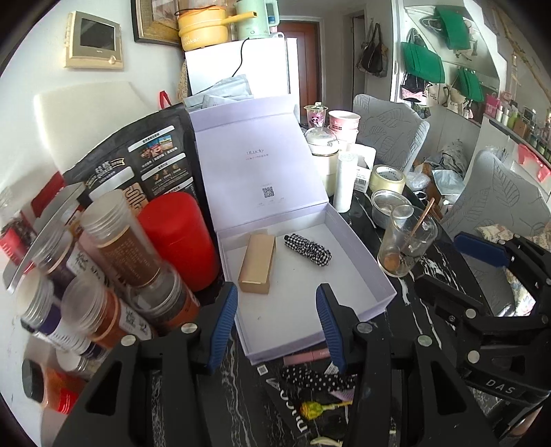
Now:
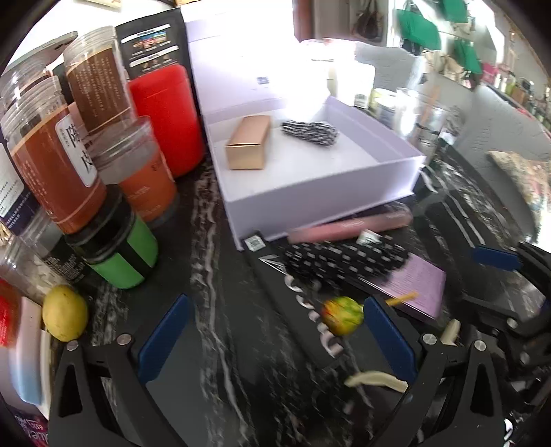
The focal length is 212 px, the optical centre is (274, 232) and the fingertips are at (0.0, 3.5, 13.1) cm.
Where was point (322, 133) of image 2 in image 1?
[319, 255]
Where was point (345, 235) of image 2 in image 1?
[322, 358]
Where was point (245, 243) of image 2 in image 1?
[256, 369]
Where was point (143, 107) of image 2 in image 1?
[167, 252]
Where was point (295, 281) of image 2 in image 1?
[285, 393]
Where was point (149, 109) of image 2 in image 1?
[172, 253]
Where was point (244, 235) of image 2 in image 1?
[255, 363]
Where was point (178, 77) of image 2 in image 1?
[192, 219]
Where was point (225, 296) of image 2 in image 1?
[244, 393]
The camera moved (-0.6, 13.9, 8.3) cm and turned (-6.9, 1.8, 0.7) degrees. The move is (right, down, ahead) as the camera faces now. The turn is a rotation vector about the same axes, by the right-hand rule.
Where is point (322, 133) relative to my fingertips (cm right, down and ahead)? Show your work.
In image 1: (319, 255)
Lens distortion: too large to triangulate
Depth by eye ≈ 26.9 cm
Right of the camera ≈ 6.8 cm
Down from the camera ≈ -14.0 cm
From the fingertips = (right, down, depth) - fingertips = (6.8, -14.0, 26.9) - (0.0, 3.5, 13.1) = (6.8, -17.5, 13.8) cm
Between the fingers? no
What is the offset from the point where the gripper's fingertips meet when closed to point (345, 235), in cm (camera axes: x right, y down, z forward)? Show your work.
In image 1: (322, 358)
Lens distortion: too large to triangulate
Depth by eye ≈ 18.6 cm
Right of the camera ≈ 6.5 cm
Down from the camera ≈ 0.2 cm
From the fingertips = (right, down, depth) - fingertips = (6.5, 0.2, 18.6) - (0.0, 3.5, 13.1) = (6.5, -3.3, 5.5) cm
Between the fingers? no
